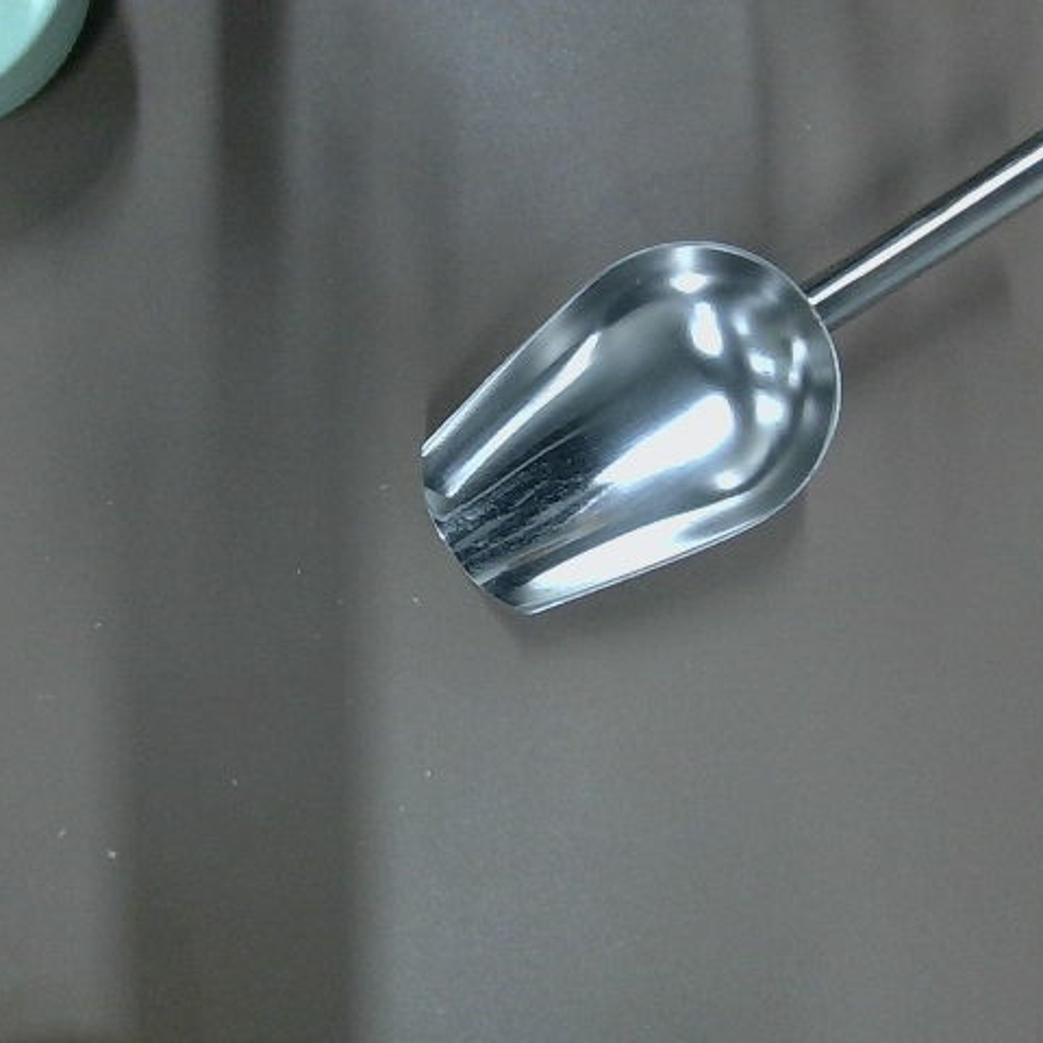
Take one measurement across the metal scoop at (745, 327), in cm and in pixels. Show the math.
Actual span ≈ 8.1 cm
Opposite edges: (678, 242), (831, 434)
Apparent span = √((831 - 678)² + (434 - 242)²) = 246 px
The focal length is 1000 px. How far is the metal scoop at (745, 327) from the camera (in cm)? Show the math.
Distance from the camera = focal length · actual span / apparent span = 1000 · 8.1 / 246 = 32.9 cm
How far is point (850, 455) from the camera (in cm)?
36.8
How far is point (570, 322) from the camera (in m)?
0.34
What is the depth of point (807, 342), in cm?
32.8
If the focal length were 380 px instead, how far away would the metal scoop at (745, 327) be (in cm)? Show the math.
Distance from the camera = focal length · actual span / apparent span = 380 · 8.1 / 246 = 12.5 cm
